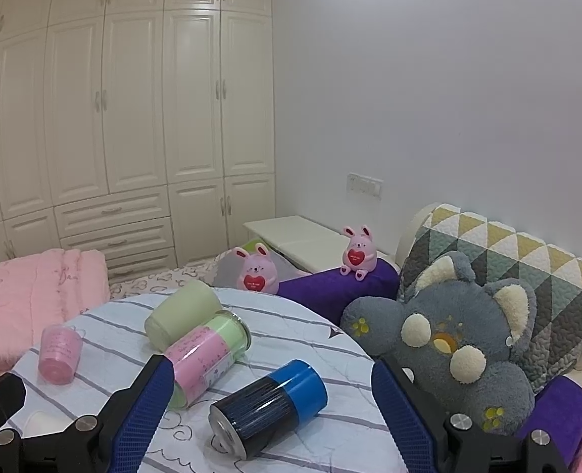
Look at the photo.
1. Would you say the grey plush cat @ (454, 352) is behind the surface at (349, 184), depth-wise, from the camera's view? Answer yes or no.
No
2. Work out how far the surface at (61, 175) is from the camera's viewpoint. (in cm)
Approx. 153.8 centimetres
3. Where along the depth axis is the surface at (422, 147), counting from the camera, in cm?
Approx. 116.5 centimetres
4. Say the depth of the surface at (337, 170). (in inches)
Approx. 65.8 inches
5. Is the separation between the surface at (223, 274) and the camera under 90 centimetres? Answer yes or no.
No
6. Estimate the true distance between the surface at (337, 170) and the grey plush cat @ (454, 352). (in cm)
Approx. 120.6 centimetres
